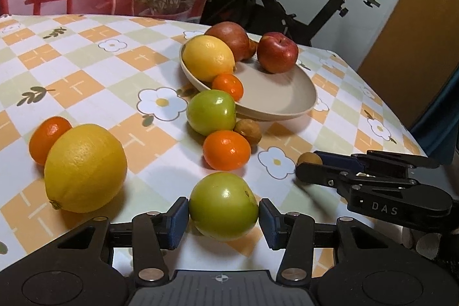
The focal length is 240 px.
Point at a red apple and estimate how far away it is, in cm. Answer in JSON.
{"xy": [276, 53], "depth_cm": 32.2}
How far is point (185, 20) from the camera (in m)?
1.181
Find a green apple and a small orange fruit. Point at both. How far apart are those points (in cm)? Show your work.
Green apple: at (223, 202), depth ≈ 13.5 cm
Small orange fruit: at (226, 151), depth ≈ 19.7 cm
Gap across the image ≈ 2.8 cm
Depth gap = 19.7 − 13.5 = 6.2 cm
Straight-line distance = √(gap across the image² + depth gap²) = √(2.8² + 6.2²) = 6.8 cm
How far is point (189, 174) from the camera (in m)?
0.206
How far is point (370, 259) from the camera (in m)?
0.060
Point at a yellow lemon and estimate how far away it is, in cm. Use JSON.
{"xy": [85, 164], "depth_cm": 12.9}
